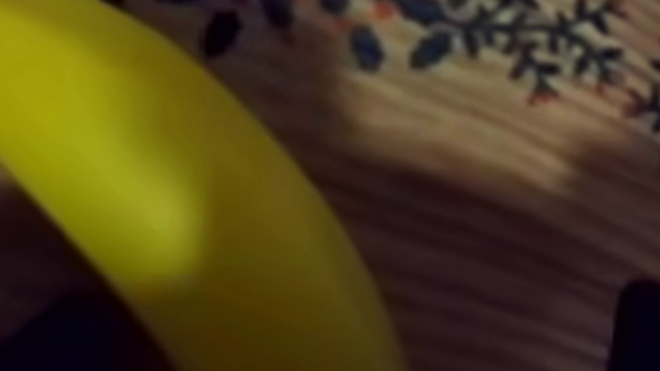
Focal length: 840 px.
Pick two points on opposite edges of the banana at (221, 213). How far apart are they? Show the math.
True span ≈ 2.8 cm
Opposite edges: (113, 288), (295, 163)
Span in pixels = √((295 − 113)² + (288 − 163)²) = 221 px
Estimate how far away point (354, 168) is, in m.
0.133
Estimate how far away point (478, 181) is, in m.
0.138
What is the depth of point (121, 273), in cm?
9.6
